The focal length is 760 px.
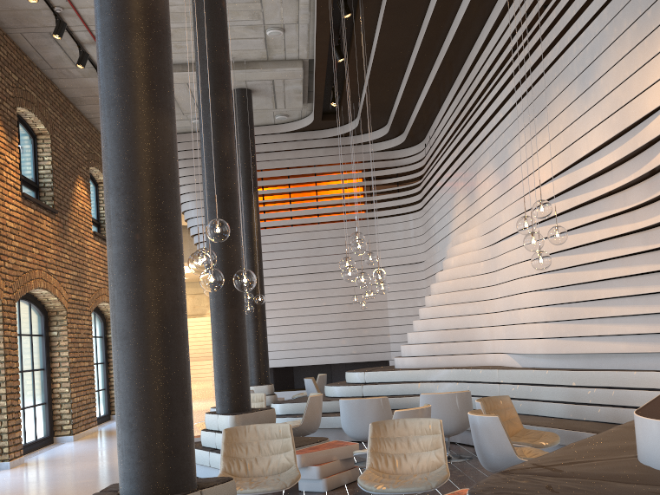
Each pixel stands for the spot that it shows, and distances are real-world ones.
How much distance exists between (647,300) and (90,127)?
12300 mm

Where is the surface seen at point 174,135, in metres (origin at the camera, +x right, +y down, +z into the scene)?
(-0.79, -0.57, 4.00)

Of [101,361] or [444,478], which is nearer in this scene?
[444,478]

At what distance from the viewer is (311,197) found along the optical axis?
656 inches

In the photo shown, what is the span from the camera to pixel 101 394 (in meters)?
16.4

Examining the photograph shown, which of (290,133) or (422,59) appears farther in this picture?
(290,133)

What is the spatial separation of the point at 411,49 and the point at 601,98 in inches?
234

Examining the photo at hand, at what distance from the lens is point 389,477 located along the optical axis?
18.2 ft

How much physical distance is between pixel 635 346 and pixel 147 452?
5.09 m

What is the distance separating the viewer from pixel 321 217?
54.4 ft

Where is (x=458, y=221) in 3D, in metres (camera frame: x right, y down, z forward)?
(2.04, -0.41, 12.13)

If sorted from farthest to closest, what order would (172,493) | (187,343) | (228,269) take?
1. (228,269)
2. (187,343)
3. (172,493)

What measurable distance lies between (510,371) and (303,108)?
850cm

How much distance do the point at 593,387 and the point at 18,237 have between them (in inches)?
321

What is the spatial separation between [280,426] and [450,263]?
587 cm

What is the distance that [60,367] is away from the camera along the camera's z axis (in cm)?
1313

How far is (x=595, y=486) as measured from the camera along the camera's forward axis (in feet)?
7.18

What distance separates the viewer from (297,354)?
16527 mm

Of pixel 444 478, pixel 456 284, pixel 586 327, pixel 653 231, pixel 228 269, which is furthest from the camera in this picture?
pixel 456 284

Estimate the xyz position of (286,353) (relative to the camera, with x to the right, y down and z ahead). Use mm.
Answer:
(-941, 2309, 16595)

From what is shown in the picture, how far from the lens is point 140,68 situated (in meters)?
3.90

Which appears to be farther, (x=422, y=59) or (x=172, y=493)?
(x=422, y=59)

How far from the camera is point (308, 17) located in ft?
37.7
